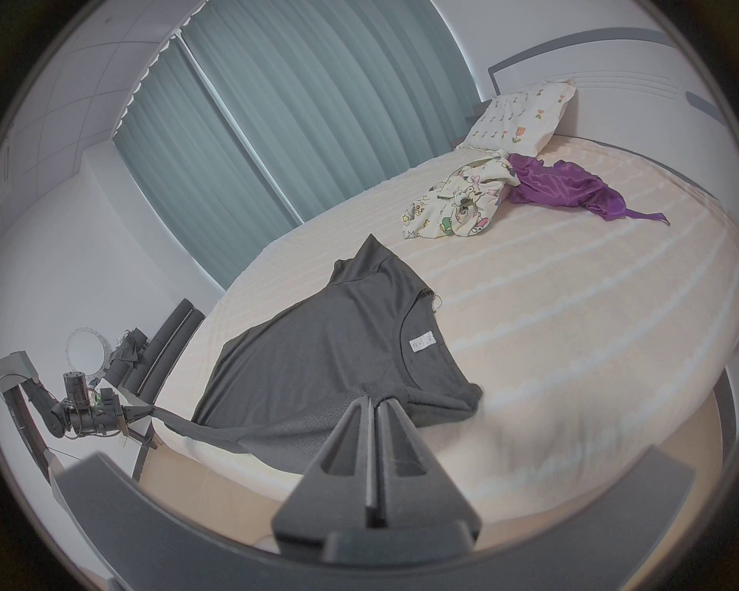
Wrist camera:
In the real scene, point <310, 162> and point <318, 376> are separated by one hundred sixty-seven centimetres, point to point.
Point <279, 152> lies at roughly one hundred thirty-two centimetres from the camera.
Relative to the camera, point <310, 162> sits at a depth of one hundred thirty-eight centimetres.
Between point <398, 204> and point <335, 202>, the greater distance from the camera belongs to point <335, 202>.
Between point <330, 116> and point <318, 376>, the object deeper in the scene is point <330, 116>.
